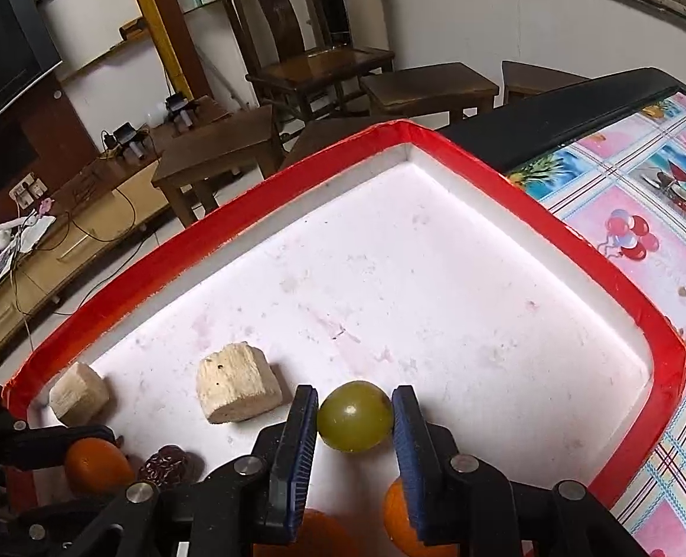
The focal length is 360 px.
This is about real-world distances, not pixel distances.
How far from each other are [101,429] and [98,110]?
1.883m

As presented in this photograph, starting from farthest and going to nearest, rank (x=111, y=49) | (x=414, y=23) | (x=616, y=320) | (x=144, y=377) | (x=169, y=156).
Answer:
(x=414, y=23), (x=111, y=49), (x=169, y=156), (x=144, y=377), (x=616, y=320)

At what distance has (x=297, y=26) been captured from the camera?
1.247m

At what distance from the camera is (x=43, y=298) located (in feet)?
4.298

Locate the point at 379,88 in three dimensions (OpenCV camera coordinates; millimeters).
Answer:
(107, -573, 984)

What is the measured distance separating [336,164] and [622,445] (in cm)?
20.1

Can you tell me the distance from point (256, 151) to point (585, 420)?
95.2cm

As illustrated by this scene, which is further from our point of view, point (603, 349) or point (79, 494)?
point (603, 349)

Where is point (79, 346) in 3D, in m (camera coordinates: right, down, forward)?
(-0.151, 0.036, 0.165)

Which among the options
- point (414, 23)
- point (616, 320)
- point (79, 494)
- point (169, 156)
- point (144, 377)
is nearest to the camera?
point (79, 494)

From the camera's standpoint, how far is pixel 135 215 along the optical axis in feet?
4.542

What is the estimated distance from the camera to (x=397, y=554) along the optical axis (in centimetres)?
10.1

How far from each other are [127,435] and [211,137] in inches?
40.17

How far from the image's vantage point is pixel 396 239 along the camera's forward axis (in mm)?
186

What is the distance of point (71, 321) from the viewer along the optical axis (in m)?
0.157

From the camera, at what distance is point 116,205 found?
1.305 metres

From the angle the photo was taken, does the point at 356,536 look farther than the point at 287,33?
No

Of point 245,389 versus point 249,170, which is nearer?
point 245,389

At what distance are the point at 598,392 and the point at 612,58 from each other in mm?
1346

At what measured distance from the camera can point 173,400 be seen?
0.494ft

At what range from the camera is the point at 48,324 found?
1346 millimetres

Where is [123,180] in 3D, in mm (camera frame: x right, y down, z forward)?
(-907, -418, 1267)

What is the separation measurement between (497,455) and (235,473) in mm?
98
